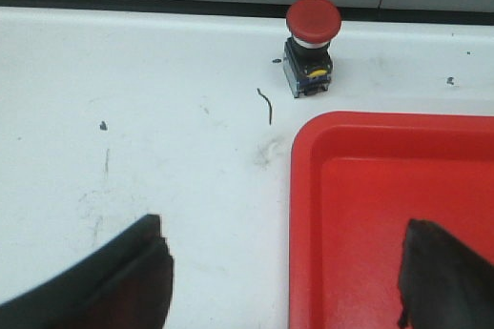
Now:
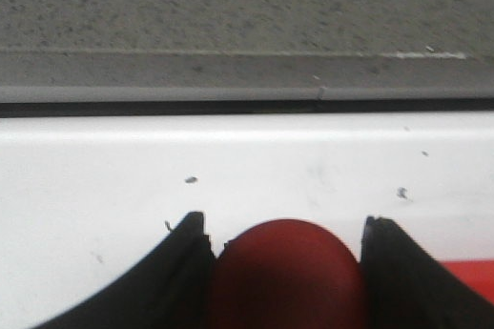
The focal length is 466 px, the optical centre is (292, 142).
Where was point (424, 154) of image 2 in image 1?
[469, 53]
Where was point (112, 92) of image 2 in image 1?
out of view
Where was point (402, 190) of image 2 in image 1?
[451, 78]
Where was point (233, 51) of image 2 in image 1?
out of view
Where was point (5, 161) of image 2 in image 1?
[132, 40]
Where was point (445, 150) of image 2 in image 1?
[486, 52]
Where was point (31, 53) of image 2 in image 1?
out of view
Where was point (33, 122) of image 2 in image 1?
[154, 16]
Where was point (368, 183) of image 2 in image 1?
[420, 72]
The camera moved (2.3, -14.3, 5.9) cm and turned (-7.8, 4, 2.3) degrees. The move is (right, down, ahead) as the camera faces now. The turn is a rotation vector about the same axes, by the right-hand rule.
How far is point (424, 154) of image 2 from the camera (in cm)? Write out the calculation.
Same point in image 1: (469, 53)
Lens distortion: small
With the camera's turn undone = (469, 53) rotated by (7.8, -4, -2.3) degrees = (433, -19)
Parallax in y = -19 - 154 = -173 px
Pixels from centre = -19 - 142 = -161 px
Depth = (focal length · move down - pixels from centre · move ahead) / parallax = (466 · (-14.3) - (-161) · 5.9) / (-173) = (-6663.8 - (-949.9)) / (-173) = -5713.9 / (-173) = 33.0 cm
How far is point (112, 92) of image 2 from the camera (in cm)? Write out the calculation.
Same point in image 1: out of view, so can't triangulate
Depth by eye ≈ 30.5 cm
